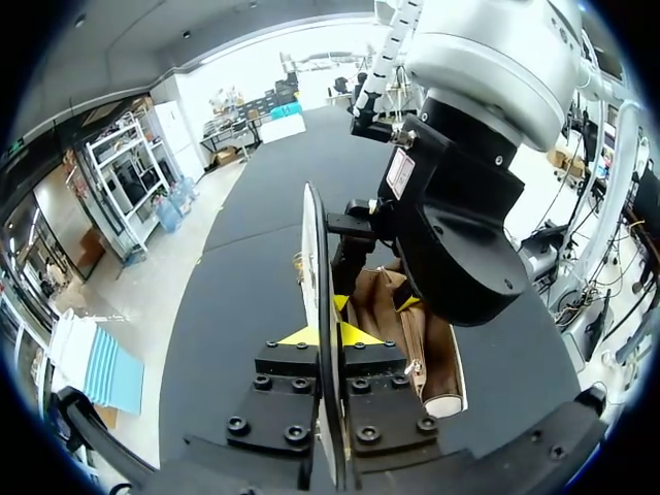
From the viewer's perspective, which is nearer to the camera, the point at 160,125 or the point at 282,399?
the point at 282,399

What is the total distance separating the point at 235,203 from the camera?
0.703 metres

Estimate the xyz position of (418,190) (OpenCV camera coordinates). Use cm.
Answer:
(4.5, -2.8, 10.3)

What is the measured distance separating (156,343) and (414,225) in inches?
80.18

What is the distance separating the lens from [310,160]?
2.755 ft

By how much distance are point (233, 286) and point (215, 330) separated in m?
0.105

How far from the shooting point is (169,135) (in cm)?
310.5

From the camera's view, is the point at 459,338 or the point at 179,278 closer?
the point at 459,338

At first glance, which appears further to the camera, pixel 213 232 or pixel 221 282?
pixel 213 232

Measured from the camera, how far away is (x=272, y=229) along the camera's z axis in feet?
1.737

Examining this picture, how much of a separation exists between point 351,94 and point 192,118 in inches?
147.37

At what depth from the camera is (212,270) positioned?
464 millimetres

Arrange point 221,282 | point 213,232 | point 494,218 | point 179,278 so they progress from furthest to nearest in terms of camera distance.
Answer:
point 179,278 → point 213,232 → point 221,282 → point 494,218

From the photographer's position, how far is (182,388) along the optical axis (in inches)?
9.94

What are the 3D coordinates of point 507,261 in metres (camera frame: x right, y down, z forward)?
(0.096, 0.009, 0.089)

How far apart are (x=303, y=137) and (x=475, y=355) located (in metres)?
1.282

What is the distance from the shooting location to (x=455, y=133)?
0.090 metres

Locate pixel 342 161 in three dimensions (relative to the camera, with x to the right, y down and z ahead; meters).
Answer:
(0.048, -0.306, 0.758)

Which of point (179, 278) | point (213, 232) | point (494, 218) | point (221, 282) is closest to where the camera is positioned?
point (494, 218)

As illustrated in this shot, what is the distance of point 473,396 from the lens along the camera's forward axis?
17.9 centimetres

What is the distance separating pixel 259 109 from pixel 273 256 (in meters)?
4.915

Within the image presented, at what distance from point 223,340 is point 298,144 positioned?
1034mm

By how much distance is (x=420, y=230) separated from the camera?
99mm
